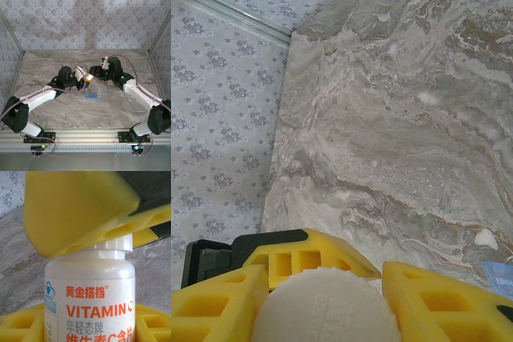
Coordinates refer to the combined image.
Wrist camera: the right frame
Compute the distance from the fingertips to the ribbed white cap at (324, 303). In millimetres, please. 21 millimeters.
